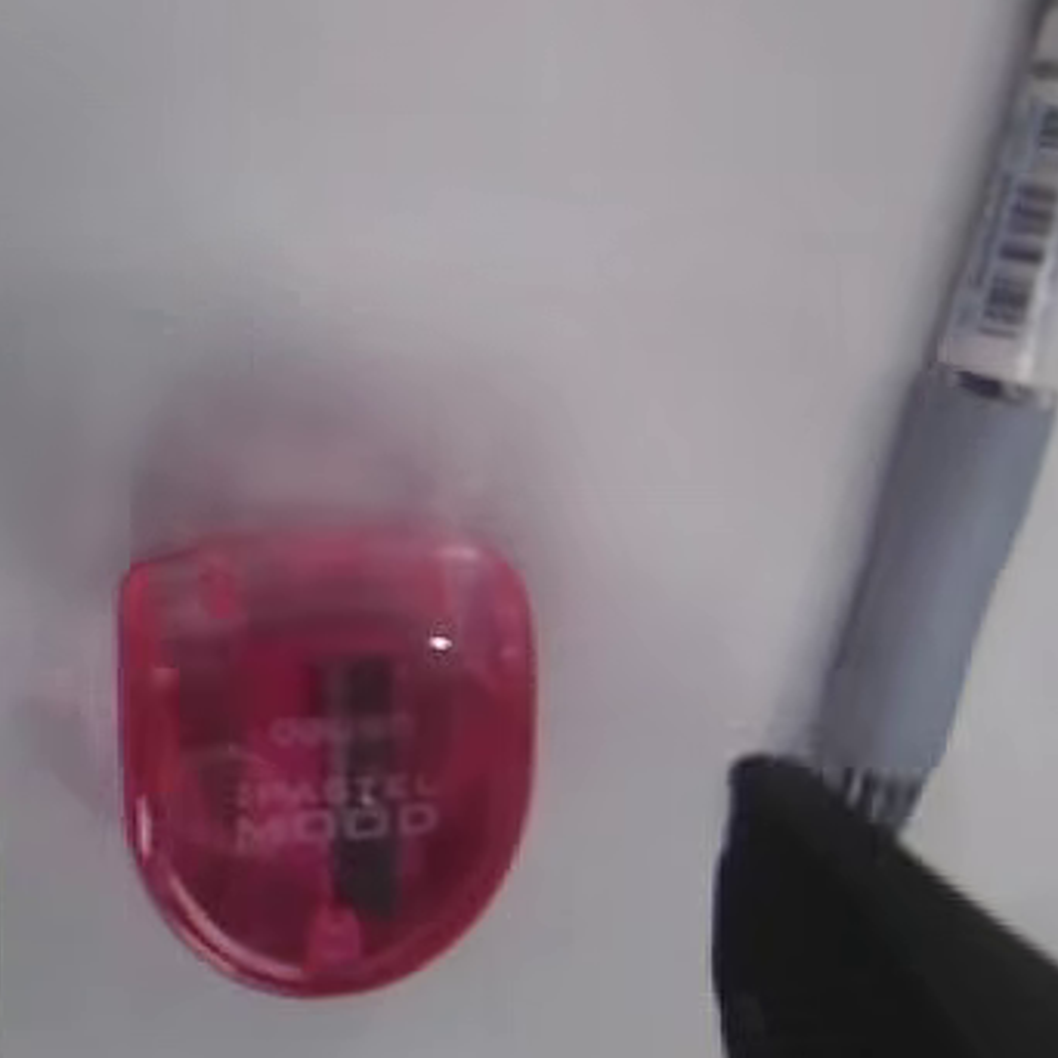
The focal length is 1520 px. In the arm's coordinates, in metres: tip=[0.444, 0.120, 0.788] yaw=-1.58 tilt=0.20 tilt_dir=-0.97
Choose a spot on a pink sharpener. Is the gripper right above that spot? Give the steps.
Pink sharpener: pixel (329, 762)
Going straight down, the gripper lands at: (334, 802)
Error right in the picture ≈ -0.001 m
Error up in the picture ≈ 0.004 m
Picture right, in the arm's axes = (cos(yaw), sin(yaw)) = (cos(-1.58), sin(-1.58)) = (-0.009, -1.000)
Picture up, in the arm's axes = (-sin(yaw), cos(yaw)) = (1.000, -0.009)
Move = error right × picture right + error up × picture up = -0.001 × (-0.009, -1.000) + 0.004 × (1.000, -0.009) = (0.004, 0.001) m
Goal = tip + move = (0.444, 0.120) + (0.004, 0.001) = (0.448, 0.121) m
Length of the move = √(0.004² + 0.001²) = 0.004 m
Lined up (within 0.02 m)? 0.004 < 0.02, so yes
